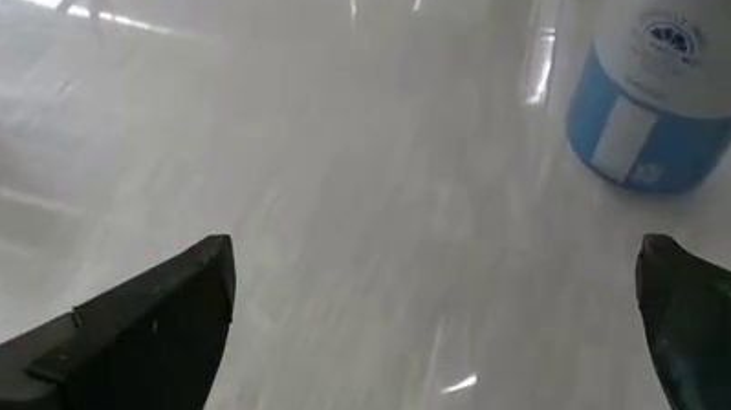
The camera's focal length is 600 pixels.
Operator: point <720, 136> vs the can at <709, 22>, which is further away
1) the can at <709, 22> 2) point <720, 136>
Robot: 2
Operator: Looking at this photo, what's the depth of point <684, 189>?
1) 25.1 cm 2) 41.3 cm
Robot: 1
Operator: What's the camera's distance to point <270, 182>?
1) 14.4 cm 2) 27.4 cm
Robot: 2
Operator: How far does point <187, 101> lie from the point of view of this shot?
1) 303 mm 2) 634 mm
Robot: 1
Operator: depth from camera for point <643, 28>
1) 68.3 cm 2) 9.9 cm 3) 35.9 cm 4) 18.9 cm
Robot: 4
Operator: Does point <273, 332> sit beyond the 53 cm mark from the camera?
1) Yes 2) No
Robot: 2
